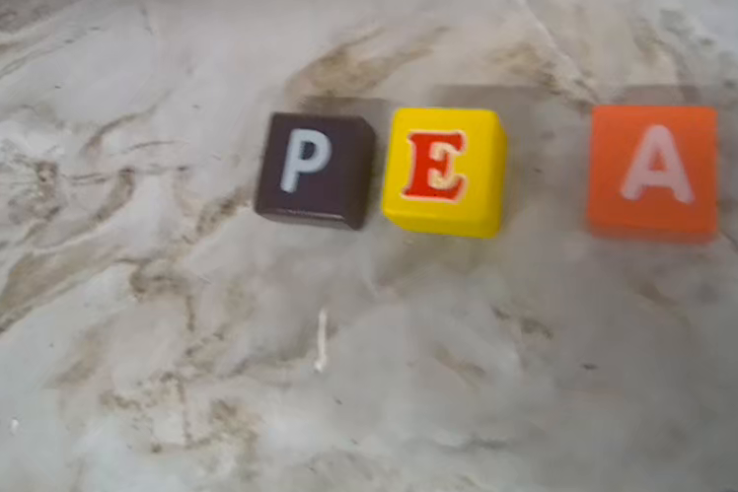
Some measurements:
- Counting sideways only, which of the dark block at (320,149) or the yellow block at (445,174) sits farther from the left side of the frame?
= the yellow block
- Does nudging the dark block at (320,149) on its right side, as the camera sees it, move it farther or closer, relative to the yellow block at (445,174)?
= farther
